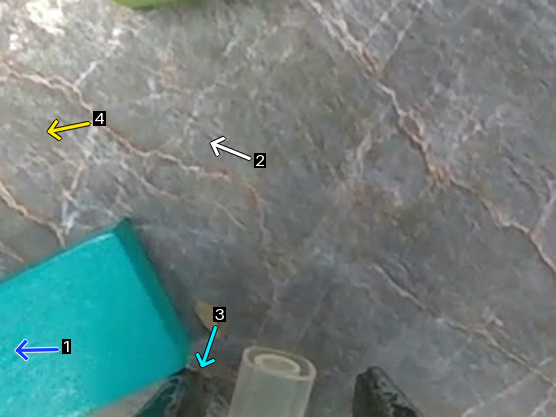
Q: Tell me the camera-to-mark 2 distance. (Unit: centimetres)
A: 14.4 cm.
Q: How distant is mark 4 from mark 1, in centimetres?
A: 3.5 cm.
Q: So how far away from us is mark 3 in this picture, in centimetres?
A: 15.1 cm.
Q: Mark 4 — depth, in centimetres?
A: 14.3 cm.
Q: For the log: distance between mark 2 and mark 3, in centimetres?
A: 3.8 cm.
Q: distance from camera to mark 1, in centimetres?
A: 13.6 cm.
